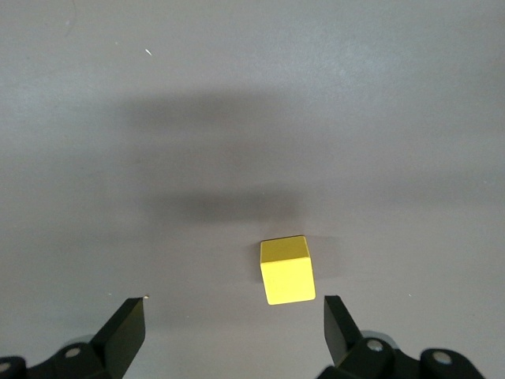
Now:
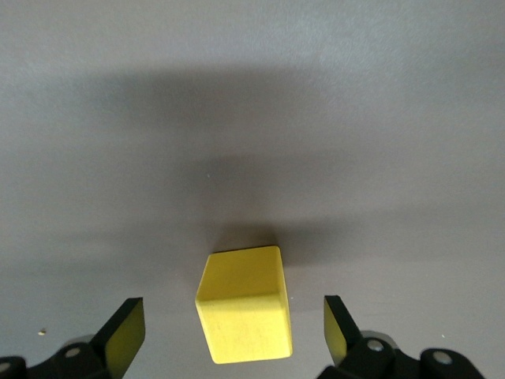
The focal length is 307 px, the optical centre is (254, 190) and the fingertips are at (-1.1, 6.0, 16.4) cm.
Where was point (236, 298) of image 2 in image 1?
[282, 260]
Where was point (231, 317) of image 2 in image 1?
[280, 273]
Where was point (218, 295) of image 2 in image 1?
[271, 259]
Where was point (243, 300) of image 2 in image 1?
[286, 261]
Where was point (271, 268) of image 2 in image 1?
[301, 246]
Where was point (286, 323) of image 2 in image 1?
[311, 275]
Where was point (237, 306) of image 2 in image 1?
[283, 264]
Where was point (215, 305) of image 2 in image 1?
[270, 265]
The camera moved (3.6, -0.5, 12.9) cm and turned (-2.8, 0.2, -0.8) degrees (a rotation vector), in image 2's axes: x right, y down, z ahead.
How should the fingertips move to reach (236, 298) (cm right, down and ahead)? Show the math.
Match in image 1: (282, 260)
Lens distortion: small
Corrected for the turn = (282, 260) rotated by (2.8, -0.2, 0.8) degrees = (280, 245)
Shift in y = 245 − 298 = -53 px
Pixels from centre = 245 − 190 = 55 px
Depth = (focal length × move down − pixels from centre × move ahead) ÷ shift = (307 × (-0.5) − 55 × 12.9) ÷ (-53) = (-153.5 − 709.5) ÷ (-53) = -863 ÷ (-53) = 16.3 cm
Right of the camera = (x − centre x) × depth ÷ focal length = (236 − 254) × 16.3 ÷ 307 = -1.0 cm
Down from the camera = (y − centre y) × depth ÷ focal length = (298 − 190) × 16.3 ÷ 307 = 5.7 cm
From the fingertips = (right, down, depth) − fingertips = (-1.0, 5.7, 16.3) − (-1.1, 6.0, 16.4) = (0.1, -0.3, -0.1) cm
Would closing now pinch that exact spot? yes
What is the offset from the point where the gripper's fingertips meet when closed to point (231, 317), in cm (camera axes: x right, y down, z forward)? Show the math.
Match in image 1: (280, 273)
Lens distortion: small
Corrected for the turn = (280, 273) rotated by (2.8, -0.2, 0.8) degrees = (278, 257)
Shift in y = 257 − 317 = -60 px
Pixels from centre = 257 − 190 = 67 px
Depth = (focal length × move down − pixels from centre × move ahead) ÷ shift = (307 × (-0.5) − 67 × 12.9) ÷ (-60) = (-153.5 − 864.3) ÷ (-60) = -1017.8 ÷ (-60) = 17.0 cm
Right of the camera = (x − centre x) × depth ÷ focal length = (231 − 254) × 17.0 ÷ 307 = -1.3 cm
Down from the camera = (y − centre y) × depth ÷ focal length = (317 − 190) × 17.0 ÷ 307 = 7.0 cm
From the fingertips = (right, down, depth) − fingertips = (-1.3, 7.0, 17.0) − (-1.1, 6.0, 16.4) = (-0.2, 1.0, 0.6) cm
Would closing now pinch that exact spot? maybe
